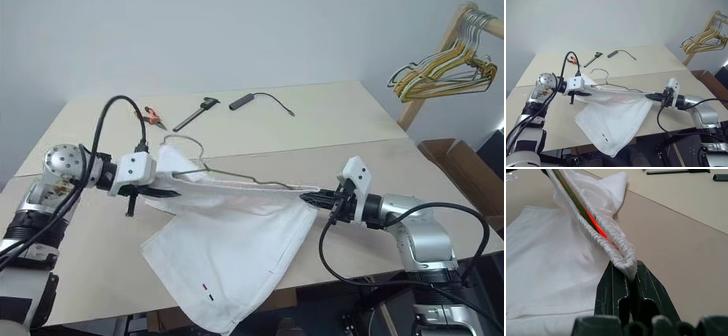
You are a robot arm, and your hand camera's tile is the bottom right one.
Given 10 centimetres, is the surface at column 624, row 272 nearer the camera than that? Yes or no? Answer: yes
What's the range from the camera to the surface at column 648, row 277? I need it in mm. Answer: around 66 millimetres
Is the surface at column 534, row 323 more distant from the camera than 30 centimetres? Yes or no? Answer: no
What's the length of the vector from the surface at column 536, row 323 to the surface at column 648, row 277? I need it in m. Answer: around 0.155 metres
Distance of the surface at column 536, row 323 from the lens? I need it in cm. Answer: around 15.5 centimetres
